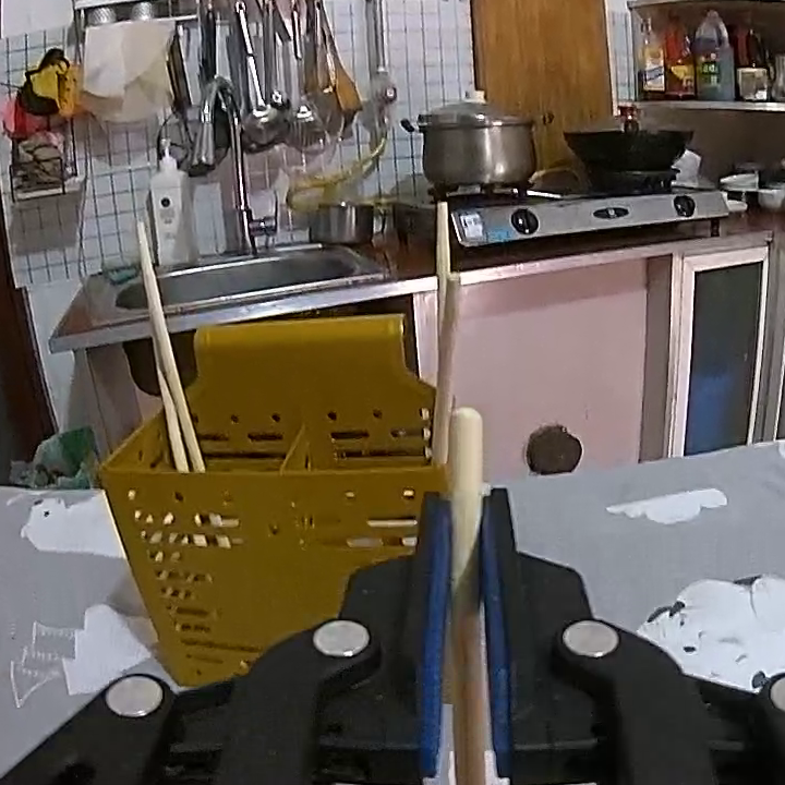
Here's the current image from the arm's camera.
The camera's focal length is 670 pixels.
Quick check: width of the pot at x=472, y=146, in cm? 23 centimeters.
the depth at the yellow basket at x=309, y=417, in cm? 32 centimeters.
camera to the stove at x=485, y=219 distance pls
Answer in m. 1.24 meters.
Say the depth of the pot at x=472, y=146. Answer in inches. 52 inches.
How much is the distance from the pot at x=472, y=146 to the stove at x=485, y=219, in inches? 7 inches.
